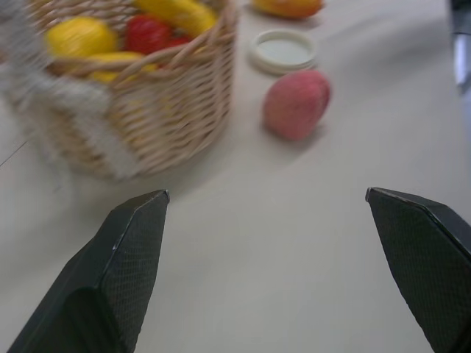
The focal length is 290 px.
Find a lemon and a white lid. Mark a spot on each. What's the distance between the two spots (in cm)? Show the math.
Lemon: pixel (81, 37), depth ≈ 26.1 cm
White lid: pixel (282, 51), depth ≈ 36.2 cm
Difference in the image plane ≈ 20.0 cm
Depth difference = 36.2 − 26.1 = 10.1 cm
Distance = √(difference in the image plane² + depth difference²) = √(20.0² + 10.1²) = 22.4 cm
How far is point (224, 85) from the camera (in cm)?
21.8
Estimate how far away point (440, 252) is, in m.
0.066
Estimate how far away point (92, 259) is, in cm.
6.1
